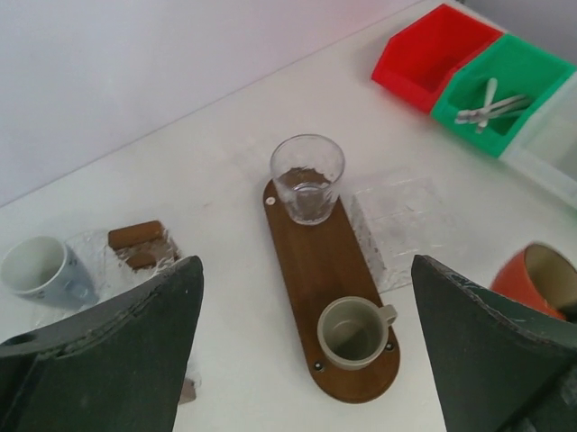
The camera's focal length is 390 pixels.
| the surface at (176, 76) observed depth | 59 centimeters |
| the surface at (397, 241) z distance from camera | 50 centimeters |
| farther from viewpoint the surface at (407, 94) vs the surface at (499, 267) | The surface at (407, 94) |
